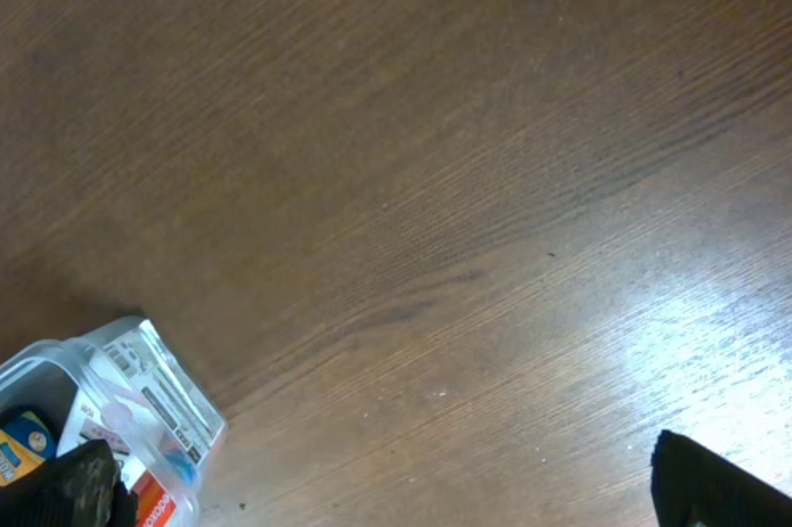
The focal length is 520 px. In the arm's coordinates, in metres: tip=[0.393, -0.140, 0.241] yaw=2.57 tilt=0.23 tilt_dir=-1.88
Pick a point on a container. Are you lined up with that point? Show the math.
Container: at (117, 366)
Going straight down, the gripper lands at: (390, 255)
Error right in the picture ≈ -0.156 m
Error up in the picture ≈ -0.057 m
Picture right, in the arm's axes = (cos(yaw), sin(yaw)) = (cos(2.57), sin(2.57)) = (-0.841, 0.541)
Picture up, in the arm's axes = (-sin(yaw), cos(yaw)) = (-0.541, -0.841)
Move = error right × picture right + error up × picture up = -0.156 × (-0.841, 0.541) + (-0.057) × (-0.541, -0.841) = (0.162, -0.036) m
Goal = tip + move = (0.393, -0.140) + (0.162, -0.036) = (0.555, -0.176) m
Distance to move = √(0.162² + (-0.036)²) = 0.166 m
Lined up (within 0.02 m)? 0.166 ≥ 0.02, so no
